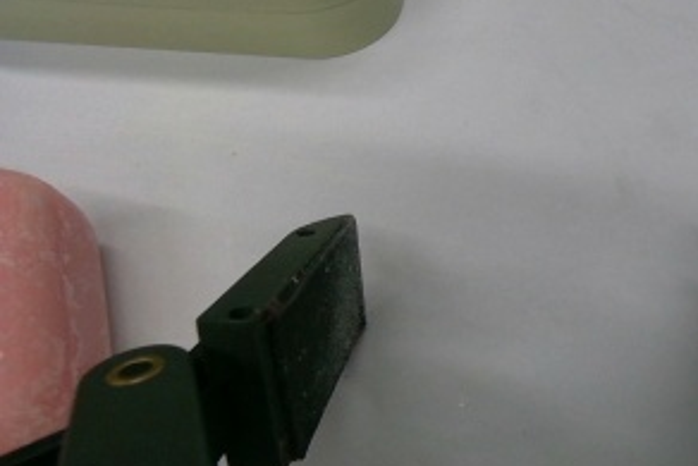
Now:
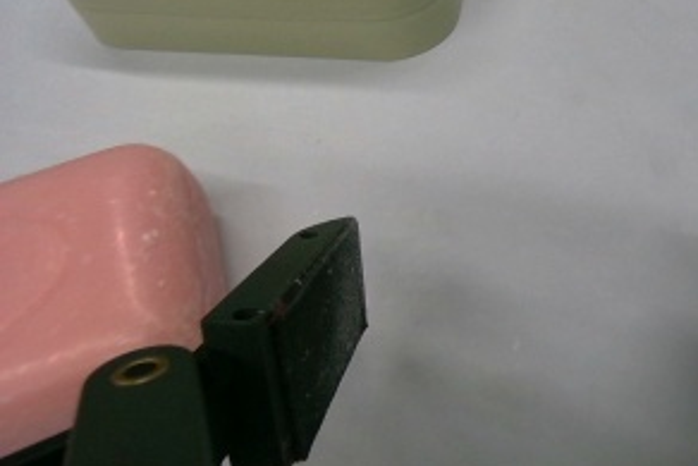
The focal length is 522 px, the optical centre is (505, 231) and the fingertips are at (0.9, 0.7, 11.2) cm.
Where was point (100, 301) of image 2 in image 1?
out of view
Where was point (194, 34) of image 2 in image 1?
[81, 24]
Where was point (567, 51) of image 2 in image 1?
[524, 49]
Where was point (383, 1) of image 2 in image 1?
out of view
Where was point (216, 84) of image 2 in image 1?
[110, 85]
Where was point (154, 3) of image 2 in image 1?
out of view
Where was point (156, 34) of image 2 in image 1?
[33, 22]
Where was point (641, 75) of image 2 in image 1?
[608, 77]
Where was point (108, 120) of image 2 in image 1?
out of view
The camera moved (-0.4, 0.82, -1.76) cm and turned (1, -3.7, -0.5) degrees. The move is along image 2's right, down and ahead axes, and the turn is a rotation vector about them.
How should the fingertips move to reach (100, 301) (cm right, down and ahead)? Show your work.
Same point in image 1: out of view, so can't triangulate
Depth by eye ≈ 8.9 cm
Right of the camera = (x - centre x) * depth / focal length = (100 - 505) * 8.9 / 522 = -6.9 cm
Down from the camera = (y - centre y) * depth / focal length = (301 - 231) * 8.9 / 522 = 1.2 cm
Offset = (right, down, depth) - fingertips = (-6.9, 1.2, 8.9) - (0.9, 0.7, 11.2) = (-7.8, 0.5, -2.3) cm
Between the fingers? no
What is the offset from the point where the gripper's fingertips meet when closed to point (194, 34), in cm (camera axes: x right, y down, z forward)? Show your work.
Same point in image 1: (81, 24)
Lens distortion: small
Corrected for the turn = (81, 24) rotated by (-1, 3.7, 0.5) degrees = (138, 41)
Parallax in x = 138 - 194 = -56 px
Pixels from centre = 138 - 505 = -367 px
Depth = (focal length * move right - pixels from centre * move ahead) / parallax = (522 * (-0.4) - (-367) * (-1.76)) / (-56) = (-208.8 - 645.92) / (-56) = -854.72 / (-56) = 15.3 cm
Right of the camera = (x - centre x) * depth / focal length = (194 - 505) * 15.3 / 522 = -9.1 cm
Down from the camera = (y - centre y) * depth / focal length = (34 - 231) * 15.3 / 522 = -5.8 cm
Offset = (right, down, depth) - fingertips = (-9.1, -5.8, 15.3) - (0.9, 0.7, 11.2) = (-10.0, -6.5, 4.1) cm
Between the fingers? no
